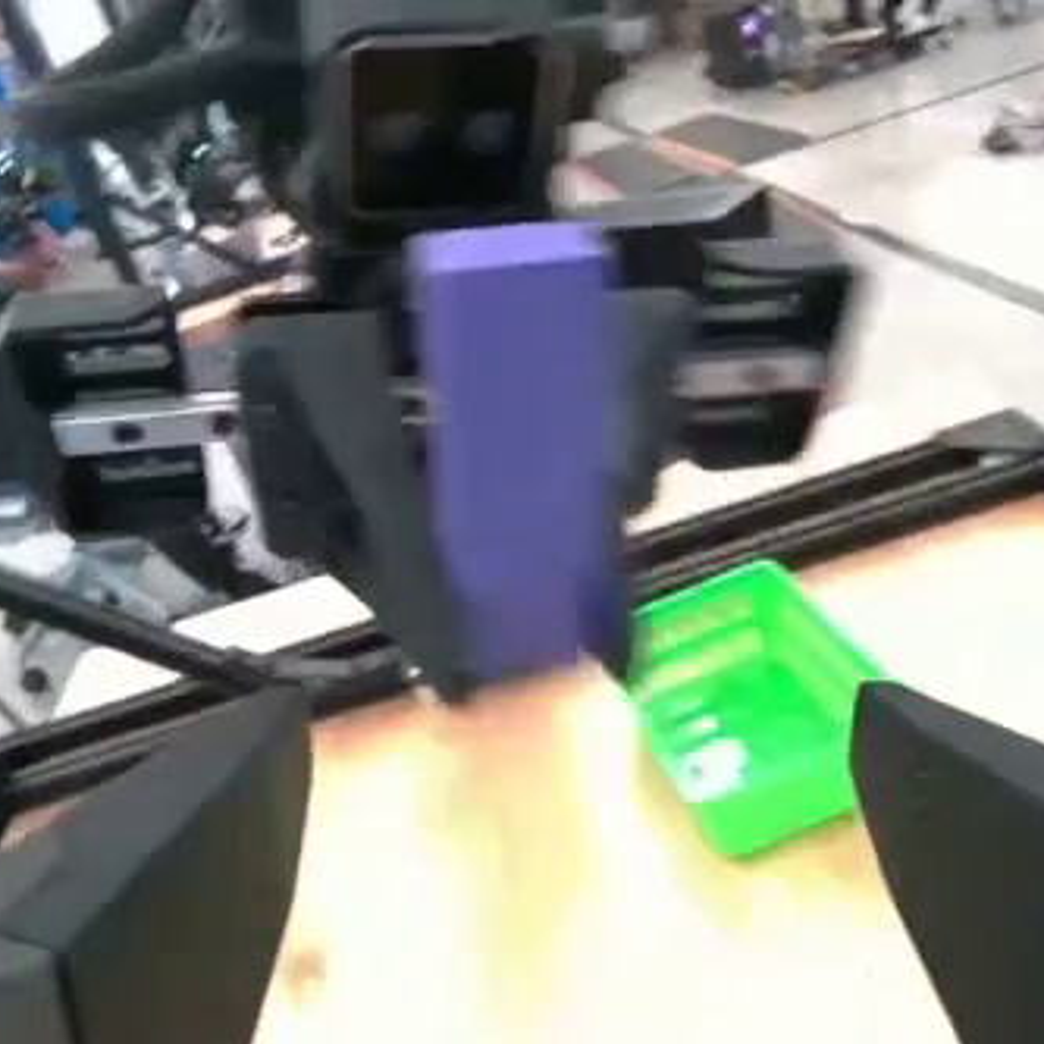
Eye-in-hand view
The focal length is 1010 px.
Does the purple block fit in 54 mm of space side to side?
Yes.
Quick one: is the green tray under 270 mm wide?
Yes.
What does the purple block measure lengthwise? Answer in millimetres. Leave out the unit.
72
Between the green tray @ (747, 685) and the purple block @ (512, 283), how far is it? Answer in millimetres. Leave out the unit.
453
